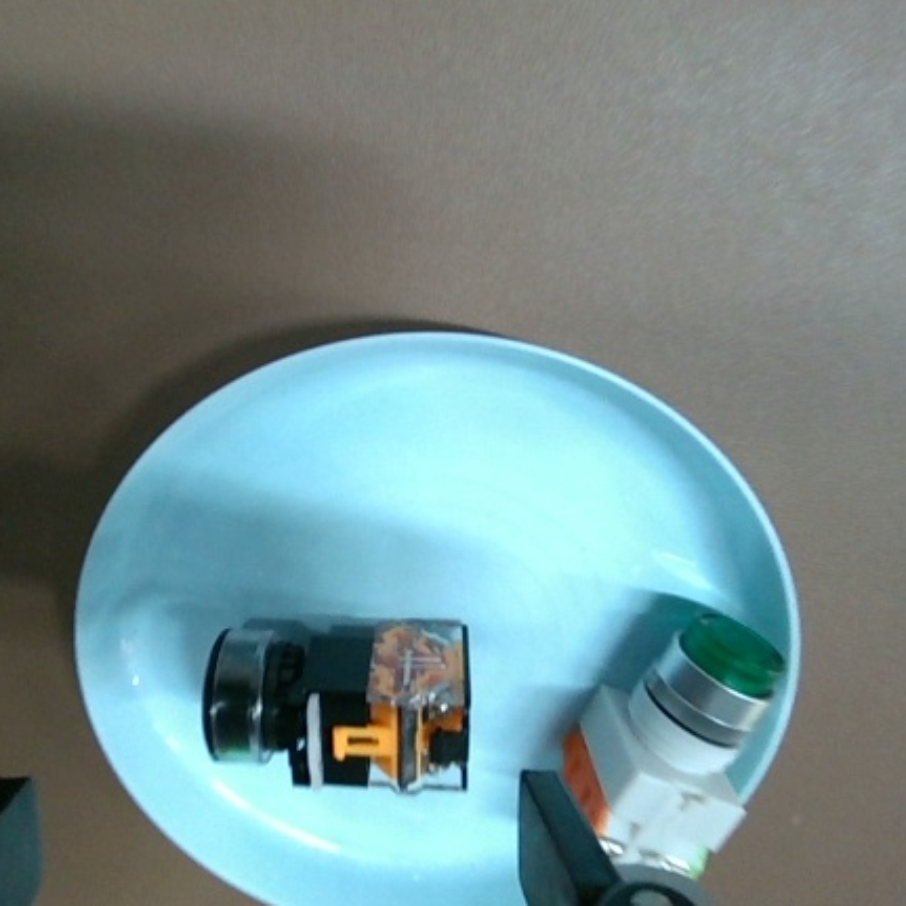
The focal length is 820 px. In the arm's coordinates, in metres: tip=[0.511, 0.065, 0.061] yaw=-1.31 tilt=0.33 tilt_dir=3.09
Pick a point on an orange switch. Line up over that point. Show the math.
Orange switch: at (343, 703)
Spot straight below the gripper: (310, 666)
Gap right in the picture ≈ 0.009 m
Gap up in the picture ≈ -0.005 m
Picture right, in the arm's axes = (cos(yaw), sin(yaw)) = (cos(-1.31), sin(-1.31)) = (0.258, -0.966)
Picture up, in the arm's axes = (-sin(yaw), cos(yaw)) = (0.966, 0.258)
Move = gap right × picture right + gap up × picture up = 0.009 × (0.258, -0.966) + (-0.005) × (0.966, 0.258) = (-0.003, -0.010) m
New position = tip + move = (0.511, 0.065) + (-0.003, -0.010) = (0.508, 0.055) m
Distance to move = √((-0.003)² + (-0.010)²) = 0.010 m
Lined up to begin with (within 0.02 m)? 0.010 < 0.02, so yes
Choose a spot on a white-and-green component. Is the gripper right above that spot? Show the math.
White-and-green component: at (684, 726)
Spot straight below the gripper: (310, 666)
Gap right in the picture ≈ 0.092 m
Gap up in the picture ≈ -0.012 m
Picture right, in the arm's axes = (cos(yaw), sin(yaw)) = (cos(-1.31), sin(-1.31)) = (0.258, -0.966)
Picture up, in the arm's axes = (-sin(yaw), cos(yaw)) = (0.966, 0.258)
Move = gap right × picture right + gap up × picture up = 0.092 × (0.258, -0.966) + (-0.012) × (0.966, 0.258) = (0.012, -0.092) m
New position = tip + move = (0.511, 0.065) + (0.012, -0.092) = (0.523, -0.027) m
Distance to move = √(0.012² + (-0.092)²) = 0.093 m
Lined up (within 0.02 m)? 0.093 ≥ 0.02, so no
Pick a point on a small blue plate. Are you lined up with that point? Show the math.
Small blue plate: at (434, 457)
Spot straight below the gripper: (310, 666)
Gap right in the picture ≈ 0.030 m
Gap up in the picture ≈ 0.046 m
Picture right, in the arm's axes = (cos(yaw), sin(yaw)) = (cos(-1.31), sin(-1.31)) = (0.258, -0.966)
Picture up, in the arm's axes = (-sin(yaw), cos(yaw)) = (0.966, 0.258)
Move = gap right × picture right + gap up × picture up = 0.030 × (0.258, -0.966) + 0.046 × (0.966, 0.258) = (0.052, -0.017) m
New position = tip + move = (0.511, 0.065) + (0.052, -0.017) = (0.563, 0.048) m
Distance to move = √(0.052² + (-0.017)²) = 0.055 m
Lined up (within 0.02 m)? 0.055 ≥ 0.02, so no
